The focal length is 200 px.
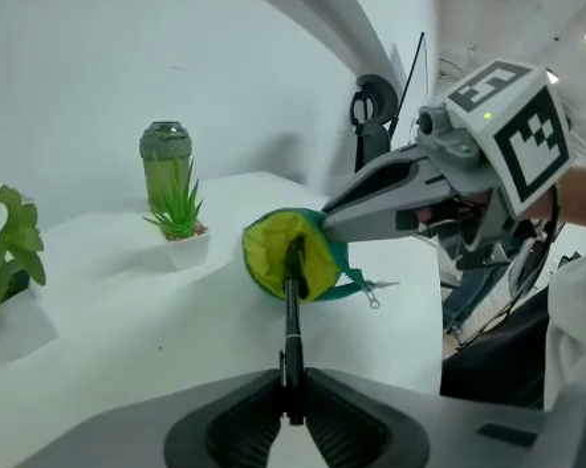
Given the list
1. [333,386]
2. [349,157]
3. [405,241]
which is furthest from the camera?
[349,157]

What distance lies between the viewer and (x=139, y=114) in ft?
1.228

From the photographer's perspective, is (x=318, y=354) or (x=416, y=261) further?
(x=416, y=261)

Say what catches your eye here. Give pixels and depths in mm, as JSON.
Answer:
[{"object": "black pen", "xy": [294, 321], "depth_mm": 122}]

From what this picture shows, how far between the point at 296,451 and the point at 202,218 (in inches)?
13.86

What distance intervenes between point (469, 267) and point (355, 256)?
193 mm

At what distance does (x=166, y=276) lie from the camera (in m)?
0.208

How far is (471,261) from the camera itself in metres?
0.143

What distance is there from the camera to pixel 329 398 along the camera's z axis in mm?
68

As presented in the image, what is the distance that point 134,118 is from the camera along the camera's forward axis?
1.207 feet

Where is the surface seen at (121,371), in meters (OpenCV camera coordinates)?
(-0.140, 0.104, 0.106)

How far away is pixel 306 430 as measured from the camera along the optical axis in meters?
0.105

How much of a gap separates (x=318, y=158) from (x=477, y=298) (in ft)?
4.999

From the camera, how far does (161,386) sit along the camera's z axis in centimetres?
10.8

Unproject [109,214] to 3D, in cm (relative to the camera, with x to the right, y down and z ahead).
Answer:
(-34.0, -5.1, 30.0)

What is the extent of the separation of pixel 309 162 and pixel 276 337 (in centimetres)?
107.0

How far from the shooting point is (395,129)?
1.119 meters

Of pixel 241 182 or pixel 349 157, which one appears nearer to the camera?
pixel 241 182
